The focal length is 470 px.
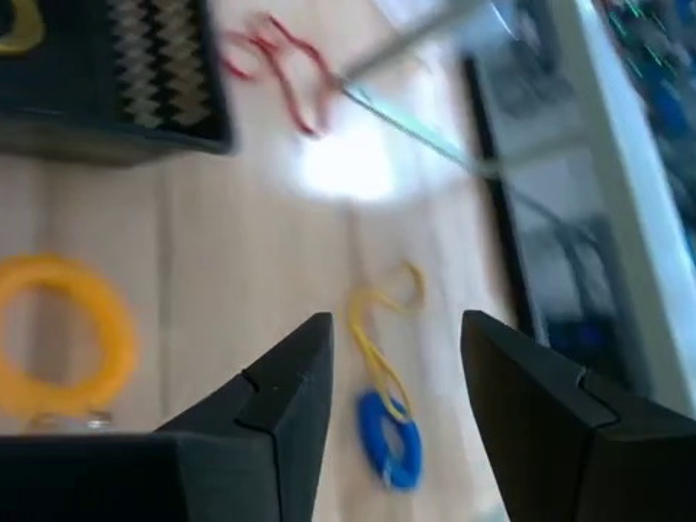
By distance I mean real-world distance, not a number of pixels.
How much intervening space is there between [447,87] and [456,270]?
202 mm

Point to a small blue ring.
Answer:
[387, 435]

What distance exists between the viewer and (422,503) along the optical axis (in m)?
0.288

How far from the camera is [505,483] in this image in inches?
3.39

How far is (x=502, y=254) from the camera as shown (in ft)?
1.575

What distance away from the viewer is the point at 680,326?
217 mm

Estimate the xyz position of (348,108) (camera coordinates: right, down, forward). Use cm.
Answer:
(0.1, -10.8, 33.2)

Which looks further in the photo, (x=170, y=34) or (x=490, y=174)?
(x=490, y=174)

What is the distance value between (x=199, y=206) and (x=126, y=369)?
7.9cm

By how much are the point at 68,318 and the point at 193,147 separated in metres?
0.073

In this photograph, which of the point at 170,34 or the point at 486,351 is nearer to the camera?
the point at 486,351

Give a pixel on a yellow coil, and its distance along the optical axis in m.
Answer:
(41, 337), 0.157 m

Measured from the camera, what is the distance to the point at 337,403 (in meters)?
0.254

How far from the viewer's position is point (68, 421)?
6.16 inches

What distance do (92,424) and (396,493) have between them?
17.7cm

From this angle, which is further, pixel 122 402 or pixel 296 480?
pixel 122 402

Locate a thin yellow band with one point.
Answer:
(355, 315)

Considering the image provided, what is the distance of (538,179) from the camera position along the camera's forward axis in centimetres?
47.8

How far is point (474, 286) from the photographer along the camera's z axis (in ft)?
1.368

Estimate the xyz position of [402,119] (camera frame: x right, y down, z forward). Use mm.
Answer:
(45, -117, 388)
